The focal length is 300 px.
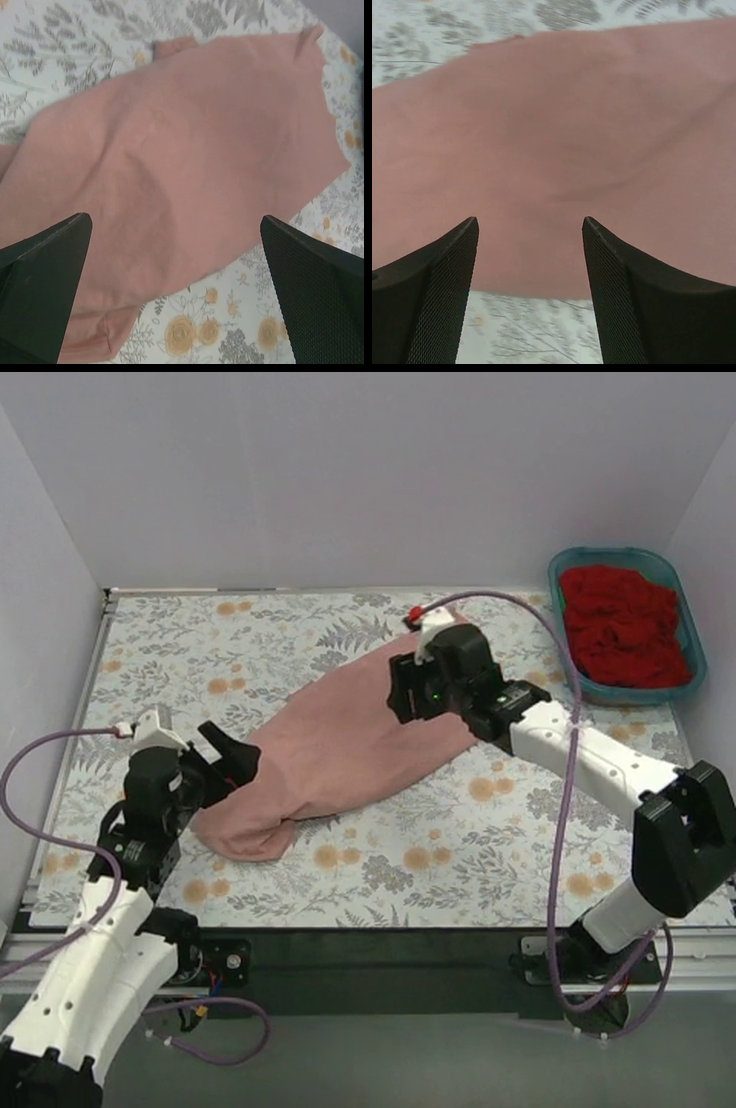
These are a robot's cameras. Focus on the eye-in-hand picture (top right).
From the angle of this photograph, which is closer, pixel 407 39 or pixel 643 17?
pixel 643 17

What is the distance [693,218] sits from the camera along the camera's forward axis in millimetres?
295

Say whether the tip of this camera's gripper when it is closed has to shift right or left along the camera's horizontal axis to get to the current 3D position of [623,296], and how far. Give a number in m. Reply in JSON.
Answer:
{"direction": "right", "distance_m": 0.032}

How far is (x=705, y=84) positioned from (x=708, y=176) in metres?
0.094

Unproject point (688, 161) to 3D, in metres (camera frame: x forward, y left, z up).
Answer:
(0.303, -0.132, 0.020)

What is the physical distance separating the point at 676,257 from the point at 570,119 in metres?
0.174

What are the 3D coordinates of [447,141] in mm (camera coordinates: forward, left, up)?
(329, 119, 46)

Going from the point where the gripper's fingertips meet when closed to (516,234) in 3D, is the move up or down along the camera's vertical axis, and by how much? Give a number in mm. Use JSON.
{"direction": "down", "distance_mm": 33}

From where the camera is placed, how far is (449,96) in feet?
1.101

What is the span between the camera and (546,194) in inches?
12.25

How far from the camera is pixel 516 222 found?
31.0 cm

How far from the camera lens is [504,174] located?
12.52 inches

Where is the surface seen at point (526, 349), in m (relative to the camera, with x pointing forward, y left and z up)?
(0.293, 0.027, -0.168)

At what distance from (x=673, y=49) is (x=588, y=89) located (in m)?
0.096

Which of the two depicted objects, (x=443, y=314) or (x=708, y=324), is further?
(x=443, y=314)

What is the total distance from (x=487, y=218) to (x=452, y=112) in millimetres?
128

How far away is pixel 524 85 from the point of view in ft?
1.079

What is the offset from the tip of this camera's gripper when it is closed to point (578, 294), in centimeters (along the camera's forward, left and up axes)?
(14.7, -3.6, -9.1)

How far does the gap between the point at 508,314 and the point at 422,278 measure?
25.1 centimetres

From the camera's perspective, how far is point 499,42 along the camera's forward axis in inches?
13.34

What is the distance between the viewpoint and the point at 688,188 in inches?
11.79

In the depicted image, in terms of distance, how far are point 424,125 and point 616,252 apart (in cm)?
30.3

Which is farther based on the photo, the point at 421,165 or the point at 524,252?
the point at 421,165

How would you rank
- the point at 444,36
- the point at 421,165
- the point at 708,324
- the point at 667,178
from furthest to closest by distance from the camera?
the point at 444,36, the point at 421,165, the point at 667,178, the point at 708,324

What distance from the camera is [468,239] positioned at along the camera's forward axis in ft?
0.409

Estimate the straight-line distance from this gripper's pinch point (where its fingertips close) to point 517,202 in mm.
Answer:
167

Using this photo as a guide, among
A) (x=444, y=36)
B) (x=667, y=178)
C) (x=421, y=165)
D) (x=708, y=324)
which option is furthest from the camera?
(x=444, y=36)
